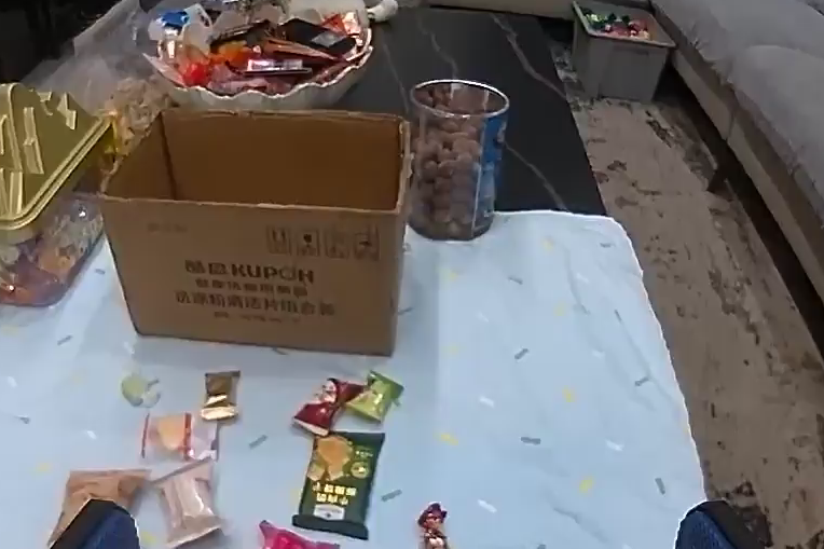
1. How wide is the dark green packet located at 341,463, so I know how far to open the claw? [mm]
Somewhere near 49 mm.
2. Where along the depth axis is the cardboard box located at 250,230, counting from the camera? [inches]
Looks like 18.6 in.
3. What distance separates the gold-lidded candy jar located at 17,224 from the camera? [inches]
Depth: 20.4 in.
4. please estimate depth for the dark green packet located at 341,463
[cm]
Depth: 47.3 cm.
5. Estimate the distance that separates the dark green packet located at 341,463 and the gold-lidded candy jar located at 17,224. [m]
About 0.357 m, straight-line.
